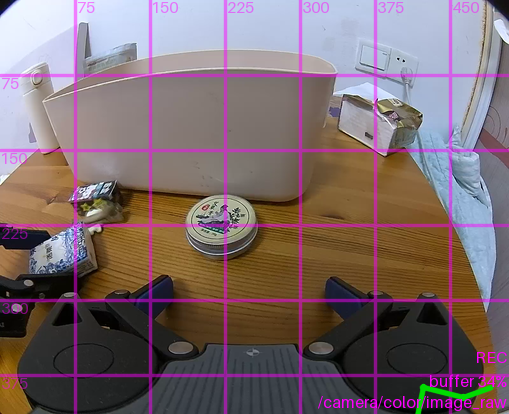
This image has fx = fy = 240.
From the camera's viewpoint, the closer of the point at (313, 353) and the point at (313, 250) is the point at (313, 353).
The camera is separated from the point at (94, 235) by 18 cm.
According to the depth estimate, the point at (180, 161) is 18 cm from the camera.
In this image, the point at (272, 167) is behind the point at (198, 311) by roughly 3 cm.
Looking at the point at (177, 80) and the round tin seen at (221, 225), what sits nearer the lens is the point at (177, 80).
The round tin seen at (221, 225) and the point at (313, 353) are 12 cm apart.
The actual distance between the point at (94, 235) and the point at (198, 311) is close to 12 cm.
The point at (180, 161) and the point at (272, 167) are 7 cm apart.
